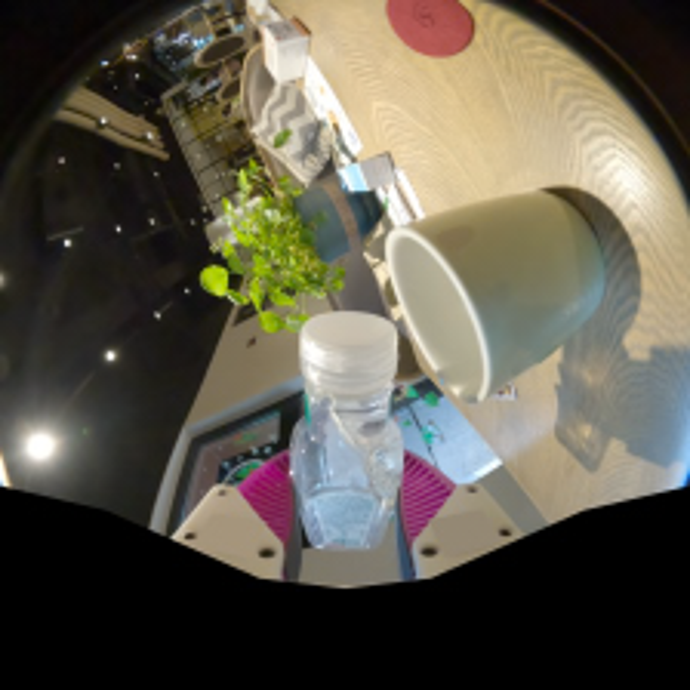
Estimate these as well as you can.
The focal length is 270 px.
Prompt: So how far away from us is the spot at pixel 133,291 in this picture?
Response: 2.68 m

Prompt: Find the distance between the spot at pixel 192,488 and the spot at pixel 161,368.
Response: 1.82 m

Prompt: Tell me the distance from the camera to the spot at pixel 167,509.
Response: 1.26 m

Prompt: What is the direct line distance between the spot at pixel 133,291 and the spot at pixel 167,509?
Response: 2.81 m

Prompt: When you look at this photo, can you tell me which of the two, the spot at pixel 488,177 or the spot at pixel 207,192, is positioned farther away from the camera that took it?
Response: the spot at pixel 207,192

